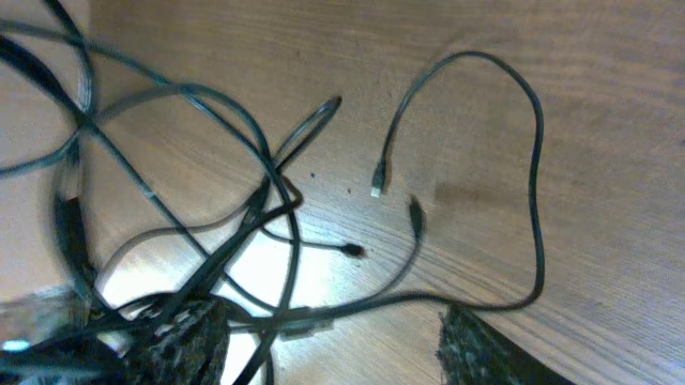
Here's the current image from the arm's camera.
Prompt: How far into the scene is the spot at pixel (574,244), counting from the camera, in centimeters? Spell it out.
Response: Twenty-two centimetres.

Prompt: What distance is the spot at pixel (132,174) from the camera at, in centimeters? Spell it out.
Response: Fifty-nine centimetres.

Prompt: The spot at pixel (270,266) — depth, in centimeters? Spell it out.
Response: Thirty-nine centimetres.

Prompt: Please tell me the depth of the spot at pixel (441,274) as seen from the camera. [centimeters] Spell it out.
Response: Twenty-seven centimetres.

